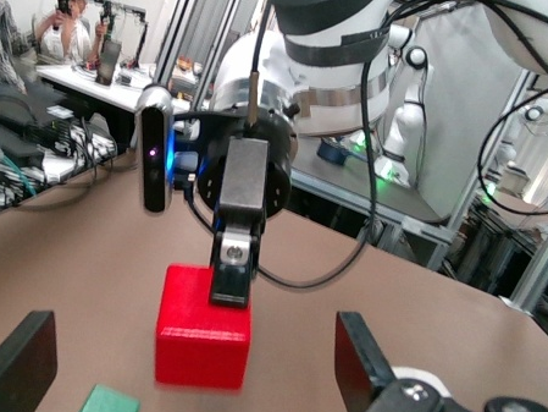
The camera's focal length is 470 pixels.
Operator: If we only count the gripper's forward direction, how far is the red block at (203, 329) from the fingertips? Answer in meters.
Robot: 0.123
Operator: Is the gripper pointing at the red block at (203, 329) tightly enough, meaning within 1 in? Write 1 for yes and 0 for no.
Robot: 0
